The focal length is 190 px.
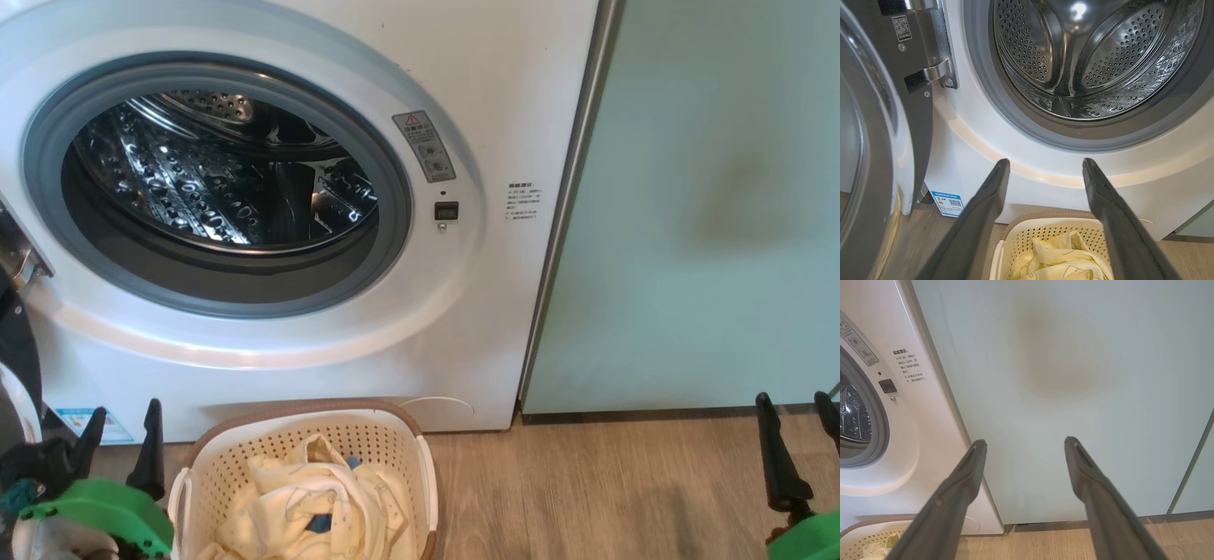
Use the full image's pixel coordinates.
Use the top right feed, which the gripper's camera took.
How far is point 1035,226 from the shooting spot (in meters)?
0.428

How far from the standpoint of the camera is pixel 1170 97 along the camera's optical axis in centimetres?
26.4

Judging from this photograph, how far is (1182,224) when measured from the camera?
416 millimetres

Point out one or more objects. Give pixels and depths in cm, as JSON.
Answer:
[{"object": "pale yellow clothes", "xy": [1063, 260], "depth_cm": 36.2}, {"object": "blue label", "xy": [947, 202], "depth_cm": 49.1}, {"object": "cream basket", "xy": [1019, 241], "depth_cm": 42.2}, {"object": "white washing machine", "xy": [1186, 163], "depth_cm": 28.9}]

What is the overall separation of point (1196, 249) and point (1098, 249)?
12.89 inches

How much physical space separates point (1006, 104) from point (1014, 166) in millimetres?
132

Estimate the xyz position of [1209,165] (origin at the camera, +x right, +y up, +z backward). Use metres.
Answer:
(0.299, -0.043, -0.280)

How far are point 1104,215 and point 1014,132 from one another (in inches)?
10.20

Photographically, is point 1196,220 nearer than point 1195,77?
No

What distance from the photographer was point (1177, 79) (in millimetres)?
255

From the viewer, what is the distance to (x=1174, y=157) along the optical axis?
297mm

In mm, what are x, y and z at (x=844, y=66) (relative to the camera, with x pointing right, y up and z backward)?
(-137, 55, -147)

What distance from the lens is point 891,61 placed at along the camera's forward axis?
182 mm

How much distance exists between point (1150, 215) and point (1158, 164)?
16.5 centimetres

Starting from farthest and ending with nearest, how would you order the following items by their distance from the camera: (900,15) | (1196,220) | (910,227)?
(910,227) → (1196,220) → (900,15)

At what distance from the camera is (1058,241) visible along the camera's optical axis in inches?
16.55

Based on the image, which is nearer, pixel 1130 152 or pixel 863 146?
pixel 863 146

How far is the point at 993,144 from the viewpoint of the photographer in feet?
1.133
